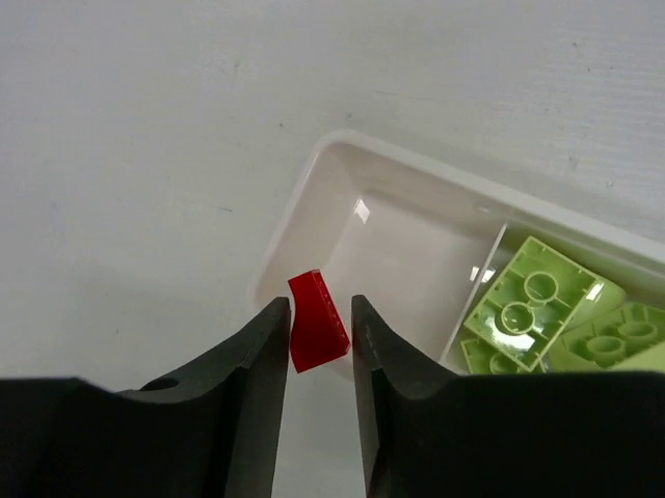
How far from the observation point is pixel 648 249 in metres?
0.146

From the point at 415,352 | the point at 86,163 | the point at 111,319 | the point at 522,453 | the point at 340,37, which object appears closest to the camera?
the point at 522,453

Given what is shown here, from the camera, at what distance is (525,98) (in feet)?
0.734

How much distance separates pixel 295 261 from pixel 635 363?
146mm

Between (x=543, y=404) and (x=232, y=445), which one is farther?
(x=232, y=445)

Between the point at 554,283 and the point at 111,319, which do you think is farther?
the point at 111,319

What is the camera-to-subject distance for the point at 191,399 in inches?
2.25

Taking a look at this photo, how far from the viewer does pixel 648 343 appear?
0.158m

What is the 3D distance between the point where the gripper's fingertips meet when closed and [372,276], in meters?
0.087

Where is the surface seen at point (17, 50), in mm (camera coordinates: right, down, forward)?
(-267, -170, 342)

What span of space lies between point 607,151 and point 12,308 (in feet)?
1.343

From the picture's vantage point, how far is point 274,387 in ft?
0.362

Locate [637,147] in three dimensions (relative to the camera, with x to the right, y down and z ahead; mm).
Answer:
(154, -53, 206)

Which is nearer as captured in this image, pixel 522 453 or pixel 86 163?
pixel 522 453

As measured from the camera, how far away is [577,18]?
8.71 inches

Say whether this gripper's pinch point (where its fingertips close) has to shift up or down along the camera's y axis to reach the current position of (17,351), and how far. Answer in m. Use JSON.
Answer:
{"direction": "down", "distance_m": 0.055}

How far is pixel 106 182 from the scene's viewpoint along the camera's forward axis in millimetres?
298

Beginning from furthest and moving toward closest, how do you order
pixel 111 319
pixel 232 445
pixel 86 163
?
pixel 86 163 > pixel 111 319 > pixel 232 445

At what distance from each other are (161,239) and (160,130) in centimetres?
7.9

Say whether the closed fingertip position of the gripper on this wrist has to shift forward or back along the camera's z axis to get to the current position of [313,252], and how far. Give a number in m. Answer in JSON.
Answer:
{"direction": "forward", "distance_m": 0.069}

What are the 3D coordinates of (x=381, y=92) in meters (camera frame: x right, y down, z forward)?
(0.028, -0.096, 0.247)

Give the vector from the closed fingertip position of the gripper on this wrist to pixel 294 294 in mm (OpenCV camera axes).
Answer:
(-9, -4, -3)

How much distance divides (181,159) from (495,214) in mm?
210

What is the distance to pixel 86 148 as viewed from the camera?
1.010 feet

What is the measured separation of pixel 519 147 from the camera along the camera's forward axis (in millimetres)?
221

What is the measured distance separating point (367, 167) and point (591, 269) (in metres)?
0.111

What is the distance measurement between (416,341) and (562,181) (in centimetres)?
11.5
